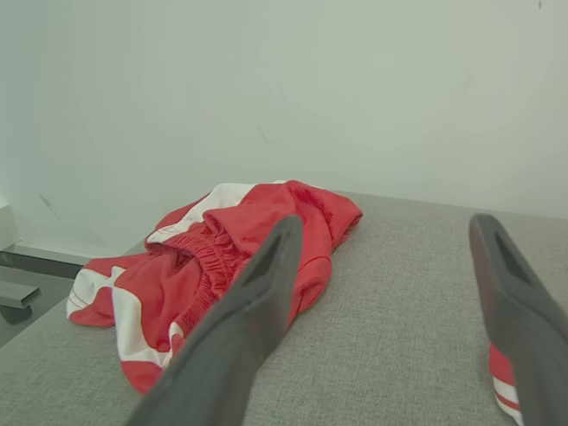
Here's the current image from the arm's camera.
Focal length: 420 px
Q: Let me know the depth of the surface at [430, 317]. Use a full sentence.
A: Seen from the camera, the surface at [430, 317] lies at a depth of 28.9 cm.
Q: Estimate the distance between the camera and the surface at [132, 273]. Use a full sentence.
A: The distance between the camera and the surface at [132, 273] comes out to 34.2 cm.
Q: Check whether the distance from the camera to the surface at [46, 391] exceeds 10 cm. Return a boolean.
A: True
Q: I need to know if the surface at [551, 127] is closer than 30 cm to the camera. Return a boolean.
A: False
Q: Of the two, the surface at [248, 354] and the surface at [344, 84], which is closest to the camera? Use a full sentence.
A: Of the surface at [248, 354] and the surface at [344, 84], the camera is closer to the surface at [248, 354].
